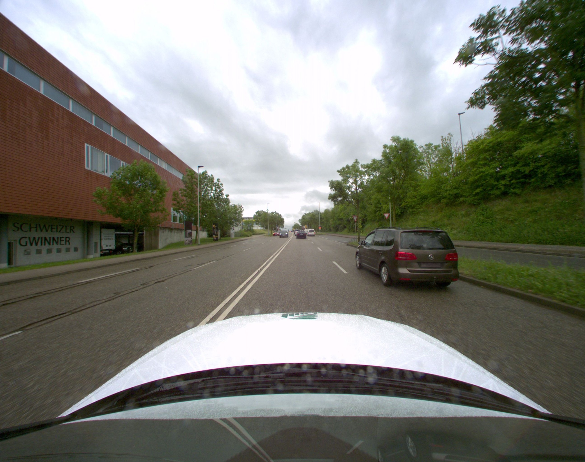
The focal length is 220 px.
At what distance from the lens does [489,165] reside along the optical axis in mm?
17793

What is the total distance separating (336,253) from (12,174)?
77.6 ft

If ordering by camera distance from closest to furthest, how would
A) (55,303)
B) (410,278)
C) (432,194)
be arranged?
1. (410,278)
2. (55,303)
3. (432,194)

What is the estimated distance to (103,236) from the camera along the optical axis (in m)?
26.5

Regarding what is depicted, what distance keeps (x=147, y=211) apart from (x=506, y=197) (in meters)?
29.8

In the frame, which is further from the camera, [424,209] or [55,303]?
[424,209]

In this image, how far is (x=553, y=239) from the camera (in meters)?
11.6

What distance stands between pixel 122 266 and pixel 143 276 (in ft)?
17.2

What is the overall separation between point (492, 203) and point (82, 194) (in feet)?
121

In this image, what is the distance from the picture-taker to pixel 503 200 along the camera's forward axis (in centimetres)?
1680

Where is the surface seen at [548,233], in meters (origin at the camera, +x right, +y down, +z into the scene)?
(13.89, 0.19, 12.05)

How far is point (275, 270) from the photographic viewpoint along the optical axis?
864cm

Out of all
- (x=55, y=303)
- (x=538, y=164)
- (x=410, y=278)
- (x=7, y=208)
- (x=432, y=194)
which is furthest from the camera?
(x=432, y=194)

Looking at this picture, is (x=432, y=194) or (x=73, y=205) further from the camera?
(x=432, y=194)

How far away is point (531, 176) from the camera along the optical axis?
1540cm

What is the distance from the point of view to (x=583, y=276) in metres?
4.45

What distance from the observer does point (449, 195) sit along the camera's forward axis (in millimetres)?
21707

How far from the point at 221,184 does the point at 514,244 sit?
31913 mm

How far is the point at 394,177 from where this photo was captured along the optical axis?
12.7 meters

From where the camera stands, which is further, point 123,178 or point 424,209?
point 424,209

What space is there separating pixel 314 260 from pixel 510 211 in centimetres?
1523

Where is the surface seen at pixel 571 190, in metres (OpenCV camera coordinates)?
(15.93, -2.22, 12.70)

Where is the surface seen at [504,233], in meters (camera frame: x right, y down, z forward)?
(14.24, 0.27, 15.00)
